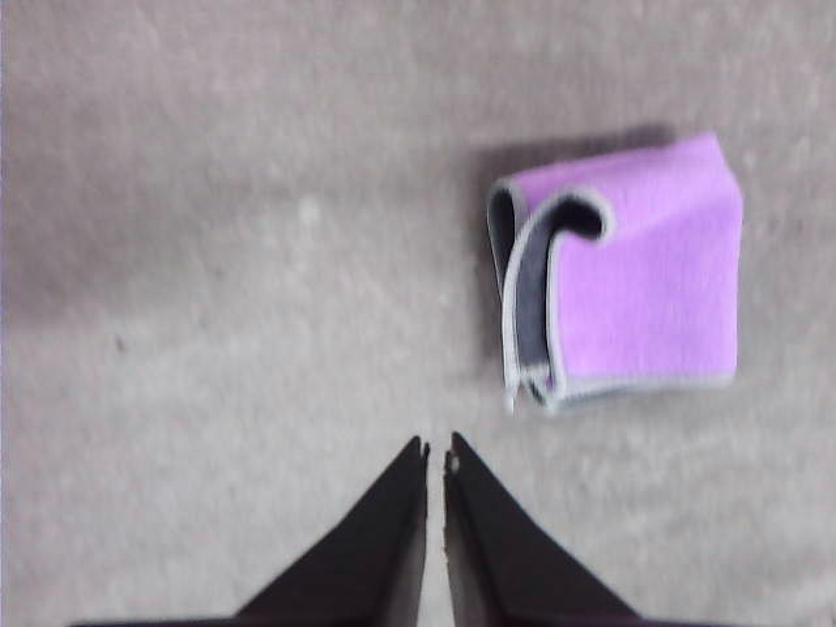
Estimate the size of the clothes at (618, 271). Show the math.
Real size ≈ 11.5 cm
Edges: (599, 155), (638, 390)
Size in pixels = √((638 − 599)² + (390 − 155)²) = 238 px
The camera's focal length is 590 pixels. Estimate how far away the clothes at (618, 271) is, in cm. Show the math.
Depth = focal length × real size / size in pixels = 590 × 11.5 / 238 = 28.5 cm
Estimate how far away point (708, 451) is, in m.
0.333
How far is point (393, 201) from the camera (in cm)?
25.8
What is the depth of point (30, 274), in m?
0.206
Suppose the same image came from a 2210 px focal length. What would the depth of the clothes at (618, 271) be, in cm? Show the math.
Depth = focal length × real size / size in pixels = 2210 × 11.5 / 238 = 106.8 cm
